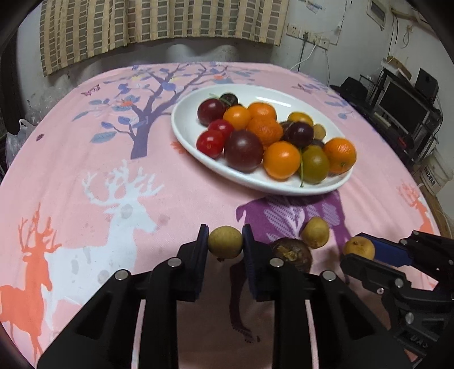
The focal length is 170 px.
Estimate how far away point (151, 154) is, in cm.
19.5
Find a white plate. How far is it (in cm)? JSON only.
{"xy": [186, 127], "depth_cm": 21.1}
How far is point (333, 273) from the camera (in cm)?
6.3
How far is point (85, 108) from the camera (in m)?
0.261
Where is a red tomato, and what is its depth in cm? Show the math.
Position in the image: (210, 142)
Opposite edges: (200, 135), (223, 149)
Size in pixels = √((223 - 200)² + (149 - 135)²) = 27 px
Physical size ≈ 2.7 cm
Distance = focal length · physical size / size in pixels = 170 · 2.7 / 27 = 17.0 cm
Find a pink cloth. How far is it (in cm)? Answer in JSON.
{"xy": [109, 194], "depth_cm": 15.5}
